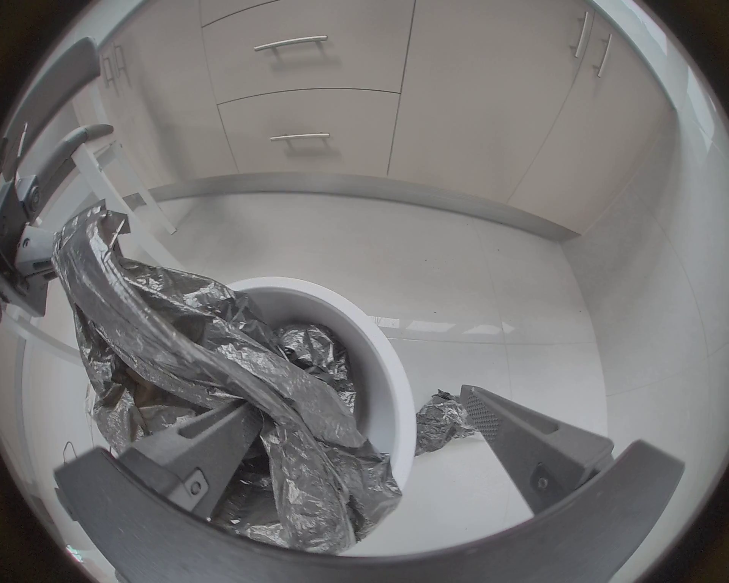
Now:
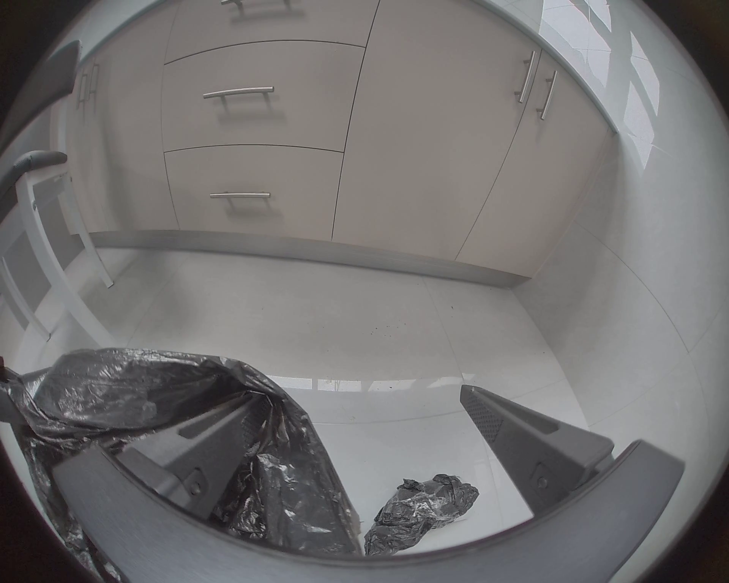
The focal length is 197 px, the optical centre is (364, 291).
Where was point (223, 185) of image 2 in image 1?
[282, 128]
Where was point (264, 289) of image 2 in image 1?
[324, 222]
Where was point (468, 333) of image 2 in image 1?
[511, 277]
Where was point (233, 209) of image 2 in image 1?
[292, 150]
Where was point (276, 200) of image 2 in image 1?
[335, 140]
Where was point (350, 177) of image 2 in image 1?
[407, 117]
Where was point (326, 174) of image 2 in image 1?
[383, 114]
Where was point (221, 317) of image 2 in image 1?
[286, 247]
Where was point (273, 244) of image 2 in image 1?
[329, 181]
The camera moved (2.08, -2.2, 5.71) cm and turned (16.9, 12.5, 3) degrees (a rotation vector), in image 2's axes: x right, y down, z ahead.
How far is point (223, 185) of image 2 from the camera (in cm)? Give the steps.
In image 1: (282, 128)
Lens distortion: too large to triangulate
Depth by eye ~ 36.6 cm
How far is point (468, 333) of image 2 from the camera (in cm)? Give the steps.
In image 1: (511, 277)
Lens distortion: too large to triangulate
Depth by eye ~ 51.7 cm
